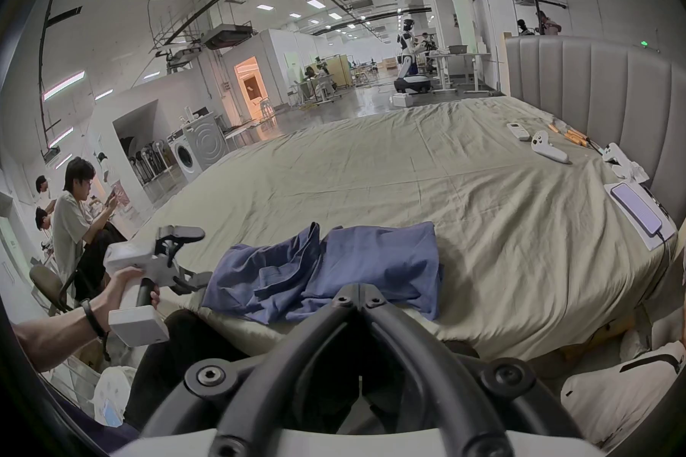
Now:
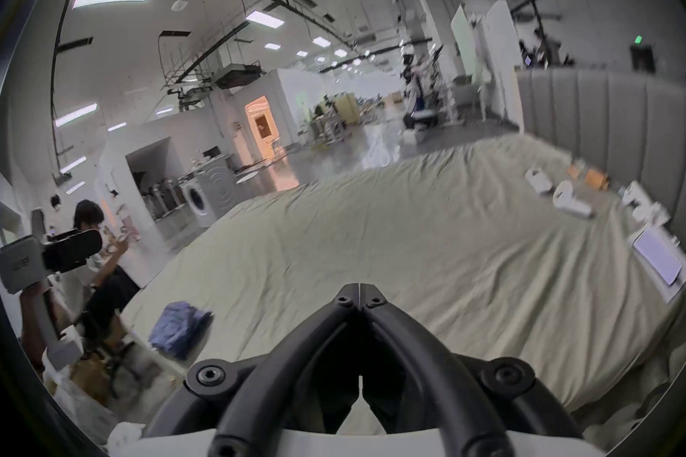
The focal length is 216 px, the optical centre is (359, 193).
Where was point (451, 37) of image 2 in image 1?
[450, 8]
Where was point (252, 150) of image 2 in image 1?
[241, 111]
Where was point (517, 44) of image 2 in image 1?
[515, 22]
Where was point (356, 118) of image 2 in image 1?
[347, 81]
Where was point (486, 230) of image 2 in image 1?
[462, 162]
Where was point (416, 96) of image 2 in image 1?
[410, 61]
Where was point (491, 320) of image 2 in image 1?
[465, 231]
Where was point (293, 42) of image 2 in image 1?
[287, 3]
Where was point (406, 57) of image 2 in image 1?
[404, 22]
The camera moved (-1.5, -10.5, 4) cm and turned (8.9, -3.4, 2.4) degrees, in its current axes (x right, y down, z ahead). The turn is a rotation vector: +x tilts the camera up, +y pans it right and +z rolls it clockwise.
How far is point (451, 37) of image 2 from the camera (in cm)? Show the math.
Match in image 1: (450, 8)
Lens distortion: too large to triangulate
Estimated depth ≈ 440.0 cm
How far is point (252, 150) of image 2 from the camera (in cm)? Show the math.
Match in image 1: (241, 111)
Lens distortion: too large to triangulate
Estimated depth ≈ 731.3 cm
